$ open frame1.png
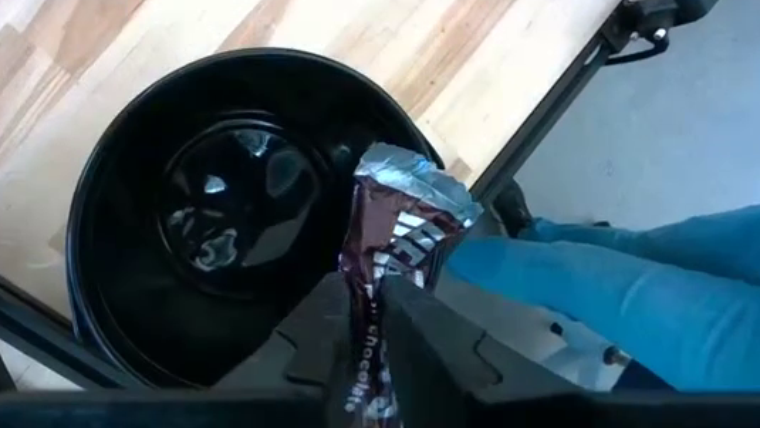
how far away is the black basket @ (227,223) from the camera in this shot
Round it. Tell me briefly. Depth: 10 in.
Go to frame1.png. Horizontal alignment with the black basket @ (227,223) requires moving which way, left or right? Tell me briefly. Left!
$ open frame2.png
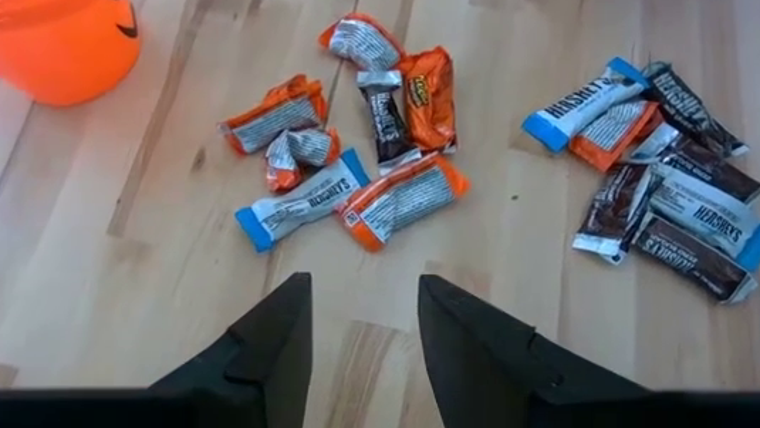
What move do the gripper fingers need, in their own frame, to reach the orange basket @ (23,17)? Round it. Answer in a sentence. 7 in left, 3 in up and 7 in forward to get there.
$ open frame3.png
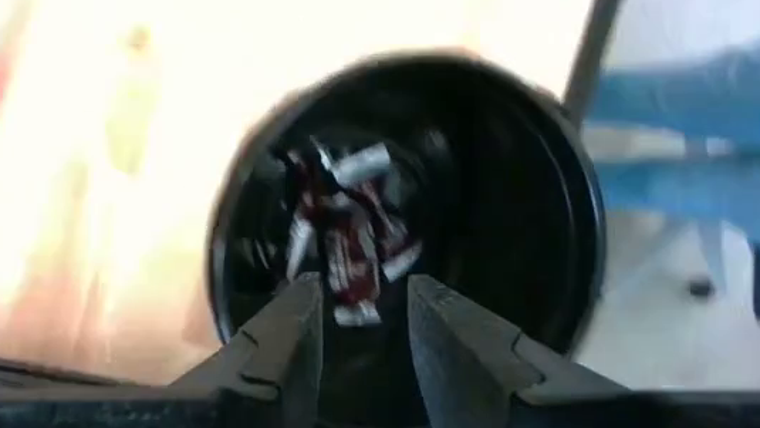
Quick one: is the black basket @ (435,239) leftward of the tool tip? no
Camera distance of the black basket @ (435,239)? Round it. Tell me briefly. Roughly 10 in from the viewpoint.
